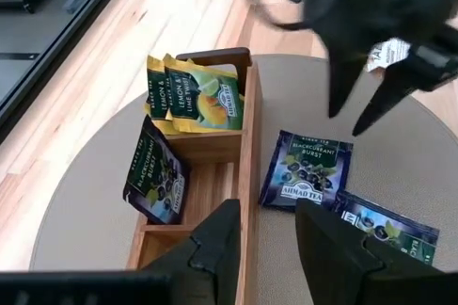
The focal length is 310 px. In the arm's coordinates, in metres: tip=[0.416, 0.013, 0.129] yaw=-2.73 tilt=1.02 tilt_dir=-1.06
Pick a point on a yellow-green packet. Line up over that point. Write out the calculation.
Yellow-green packet: pixel (206, 103)
Going straight down, the gripper lands at: (286, 302)
Gap right in the image ≈ -0.050 m
Gap up in the image ≈ 0.142 m
Image right, in the arm's axes = (cos(yaw), sin(yaw)) = (cos(-2.73), sin(-2.73)) = (-0.916, -0.400)
Image up, in the arm's axes = (-sin(yaw), cos(yaw)) = (0.400, -0.916)
Move = gap right * image right + gap up * image up = -0.050 * (-0.916, -0.400) + 0.142 * (0.400, -0.916) = (0.103, -0.110) m
Target = tip + move = (0.416, 0.013) + (0.103, -0.110) = (0.519, -0.097) m
Length of the move = sqrt(0.103^2 + (-0.110)^2) = 0.151 m
Lined up already (within 0.02 m)? 0.151 >= 0.02, so no
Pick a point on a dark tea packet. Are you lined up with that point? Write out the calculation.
Dark tea packet: pixel (394, 229)
Going straight down, the gripper lands at: (286, 302)
Gap right in the image ≈ 0.083 m
Gap up in the image ≈ 0.046 m
Image right, in the arm's axes = (cos(yaw), sin(yaw)) = (cos(-2.73), sin(-2.73)) = (-0.916, -0.400)
Image up, in the arm's axes = (-sin(yaw), cos(yaw)) = (0.400, -0.916)
Move = gap right * image right + gap up * image up = 0.083 * (-0.916, -0.400) + 0.046 * (0.400, -0.916) = (-0.058, -0.075) m
Target = tip + move = (0.416, 0.013) + (-0.058, -0.075) = (0.358, -0.062) m
Length of the move = sqrt((-0.058)^2 + (-0.075)^2) = 0.095 m
Lined up (within 0.02 m)? 0.095 >= 0.02, so no
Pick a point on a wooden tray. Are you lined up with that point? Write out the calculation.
Wooden tray: pixel (221, 153)
Going straight down, the gripper lands at: (286, 302)
Gap right in the image ≈ -0.044 m
Gap up in the image ≈ 0.114 m
Image right, in the arm's axes = (cos(yaw), sin(yaw)) = (cos(-2.73), sin(-2.73)) = (-0.916, -0.400)
Image up, in the arm's axes = (-sin(yaw), cos(yaw)) = (0.400, -0.916)
Move = gap right * image right + gap up * image up = -0.044 * (-0.916, -0.400) + 0.114 * (0.400, -0.916) = (0.086, -0.087) m
Target = tip + move = (0.416, 0.013) + (0.086, -0.087) = (0.502, -0.074) m
Length of the move = sqrt(0.086^2 + (-0.087)^2) = 0.122 m
Lined up (within 0.02 m)? 0.122 >= 0.02, so no
